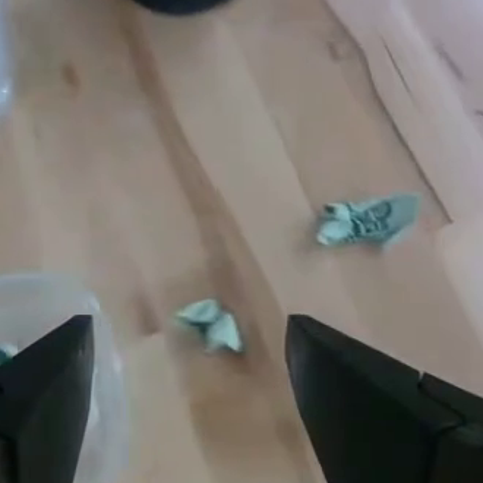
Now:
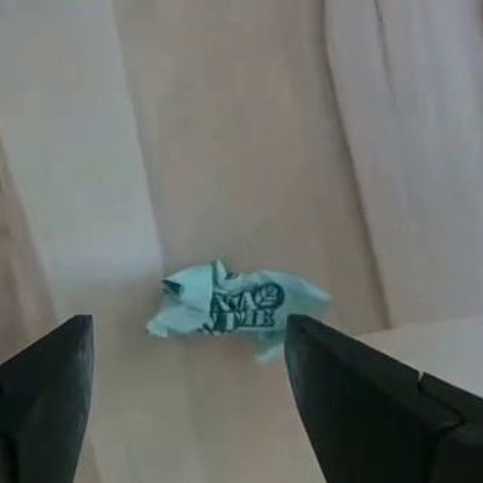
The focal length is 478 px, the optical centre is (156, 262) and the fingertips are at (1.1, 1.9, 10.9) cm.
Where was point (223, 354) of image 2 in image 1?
[360, 254]
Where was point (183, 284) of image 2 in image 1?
[336, 207]
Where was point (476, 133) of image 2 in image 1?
[467, 119]
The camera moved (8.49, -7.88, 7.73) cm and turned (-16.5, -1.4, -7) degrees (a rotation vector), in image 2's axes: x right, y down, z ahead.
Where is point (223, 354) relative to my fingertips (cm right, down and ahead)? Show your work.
Match in image 1: (360, 254)
Lens distortion: small
With the camera's turn undone = (360, 254) rotated by (16.5, 1.4, 7) degrees = (391, 139)
Disparity in y = 139 - 354 = -215 px
Pixels from centre = 139 - 262 = -123 px
Depth = (focal length * move down - pixels from centre * move ahead) / disparity = (478 * (-7.88) - (-123) * 7.73) / (-215) = (-3766.64 - (-950.79)) / (-215) = -2815.85 / (-215) = 13.1 cm
Right of the camera = (x - centre x) * depth / focal length = (223 - 156) * 13.1 / 478 = 1.8 cm
Down from the camera = (y - centre y) * depth / focal length = (354 - 262) * 13.1 / 478 = 2.5 cm
Offset = (right, down, depth) - fingertips = (1.8, 2.5, 13.1) - (1.1, 1.9, 10.9) = (0.7, 0.6, 2.2) cm
Would closing now pinch that exact spot? no
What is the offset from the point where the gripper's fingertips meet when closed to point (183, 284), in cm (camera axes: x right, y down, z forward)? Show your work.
Match in image 1: (336, 207)
Lens distortion: small
With the camera's turn undone = (336, 207) rotated by (16.5, 1.4, 7) degrees = (378, 84)
Disparity in y = 84 - 284 = -200 px
Pixels from centre = 84 - 262 = -178 px
Depth = (focal length * move down - pixels from centre * move ahead) / disparity = (478 * (-7.88) - (-178) * 7.73) / (-200) = (-3766.64 - (-1375.94)) / (-200) = -2390.7 / (-200) = 12.0 cm
Right of the camera = (x - centre x) * depth / focal length = (183 - 156) * 12.0 / 478 = 0.7 cm
Down from the camera = (y - centre y) * depth / focal length = (284 - 262) * 12.0 / 478 = 0.6 cm
Offset = (right, down, depth) - fingertips = (0.7, 0.6, 12.0) - (1.1, 1.9, 10.9) = (-0.4, -1.3, 1.1) cm
Would closing now pinch that exact spot? maybe
